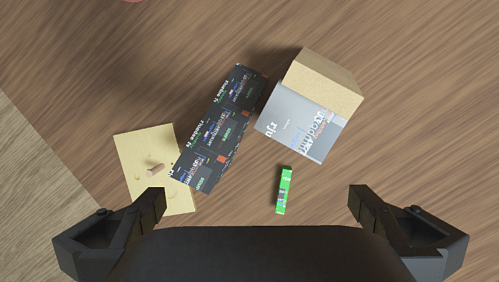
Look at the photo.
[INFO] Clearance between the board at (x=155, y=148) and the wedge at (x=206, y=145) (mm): 31
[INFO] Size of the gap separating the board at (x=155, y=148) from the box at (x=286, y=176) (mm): 133
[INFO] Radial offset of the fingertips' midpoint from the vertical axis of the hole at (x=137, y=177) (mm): 239
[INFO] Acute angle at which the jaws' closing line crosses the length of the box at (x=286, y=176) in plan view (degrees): 81
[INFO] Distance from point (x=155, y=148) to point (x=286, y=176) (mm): 215
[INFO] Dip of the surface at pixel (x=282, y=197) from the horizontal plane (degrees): 0
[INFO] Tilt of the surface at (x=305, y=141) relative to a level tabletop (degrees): 0
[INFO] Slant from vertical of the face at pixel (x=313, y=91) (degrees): 74
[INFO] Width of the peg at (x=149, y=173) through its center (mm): 11
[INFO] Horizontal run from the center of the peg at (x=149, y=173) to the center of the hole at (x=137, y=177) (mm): 50
